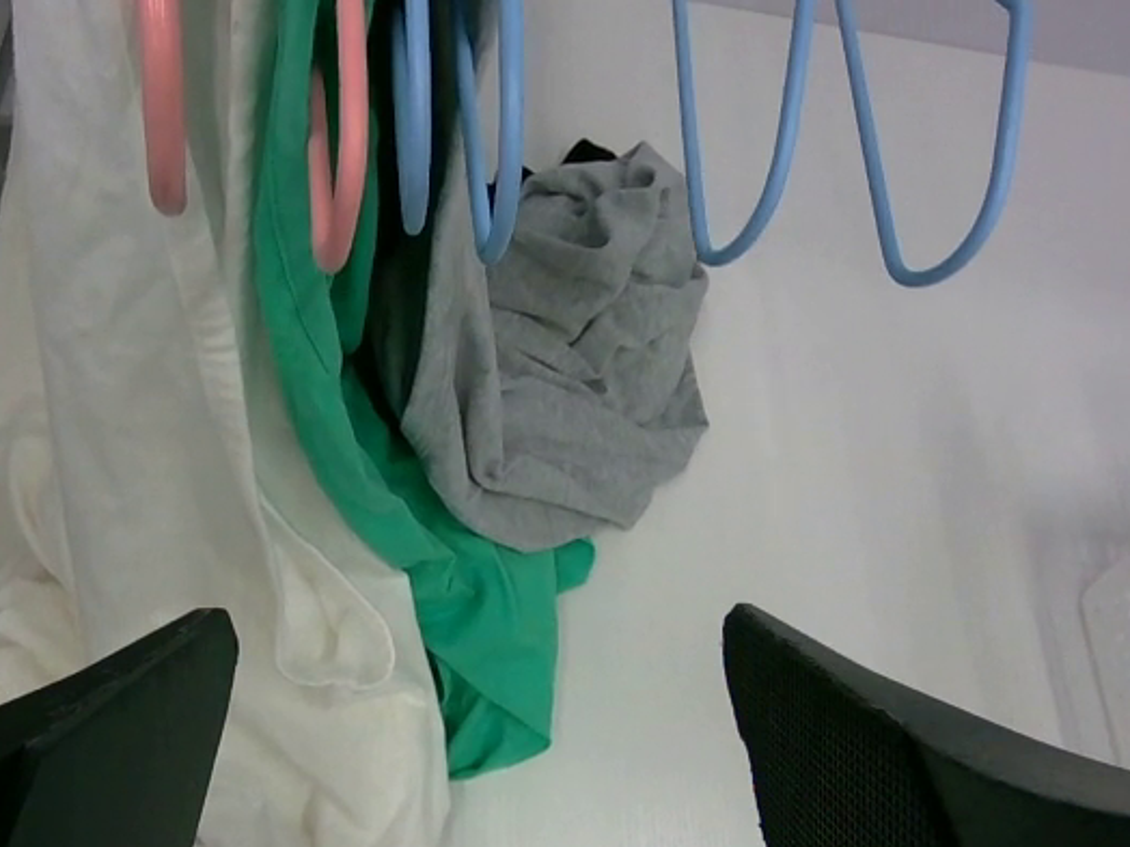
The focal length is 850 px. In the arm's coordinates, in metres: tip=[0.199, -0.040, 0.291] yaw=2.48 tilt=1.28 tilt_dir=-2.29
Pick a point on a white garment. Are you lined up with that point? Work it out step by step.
White garment: at (126, 457)
Where the gripper would land if it went straight down: (376, 775)
Error right in the picture ≈ -0.082 m
Error up in the picture ≈ 0.065 m
Picture right, in the arm's axes = (cos(yaw), sin(yaw)) = (cos(2.48), sin(2.48)) = (-0.789, 0.614)
Picture up, in the arm's axes = (-sin(yaw), cos(yaw)) = (-0.614, -0.789)
Move = error right · picture right + error up · picture up = -0.082 · (-0.789, 0.614) + 0.065 · (-0.614, -0.789) = (0.025, -0.102) m
Target = tip + move = (0.199, -0.040) + (0.025, -0.102) = (0.224, -0.142) m
Distance to move = √(0.025² + (-0.102)²) = 0.105 m
Lined up (within 0.02 m)? 0.105 ≥ 0.02, so no
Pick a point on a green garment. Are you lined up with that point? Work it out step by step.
Green garment: at (486, 593)
Where the gripper would land if it went straight down: (376, 775)
Error right in the picture ≈ 0.046 m
Error up in the picture ≈ 0.079 m
Picture right, in the arm's axes = (cos(yaw), sin(yaw)) = (cos(2.48), sin(2.48)) = (-0.789, 0.614)
Picture up, in the arm's axes = (-sin(yaw), cos(yaw)) = (-0.614, -0.789)
Move = error right · picture right + error up · picture up = 0.046 · (-0.789, 0.614) + 0.079 · (-0.614, -0.789) = (-0.085, -0.034) m
Target = tip + move = (0.199, -0.040) + (-0.085, -0.034) = (0.114, -0.074) m
Distance to move = √((-0.085)² + (-0.034)²) = 0.092 m
Lined up (within 0.02 m)? 0.092 ≥ 0.02, so no
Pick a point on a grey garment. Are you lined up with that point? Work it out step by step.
Grey garment: at (548, 399)
Where the gripper would land if it went straight down: (376, 775)
Error right in the picture ≈ 0.080 m
Error up in the picture ≈ 0.185 m
Picture right, in the arm's axes = (cos(yaw), sin(yaw)) = (cos(2.48), sin(2.48)) = (-0.789, 0.614)
Picture up, in the arm's axes = (-sin(yaw), cos(yaw)) = (-0.614, -0.789)
Move = error right · picture right + error up · picture up = 0.080 · (-0.789, 0.614) + 0.185 · (-0.614, -0.789) = (-0.177, -0.097) m
Target = tip + move = (0.199, -0.040) + (-0.177, -0.097) = (0.022, -0.137) m
Distance to move = √((-0.177)² + (-0.097)²) = 0.202 m
Lined up (within 0.02 m)? 0.202 ≥ 0.02, so no
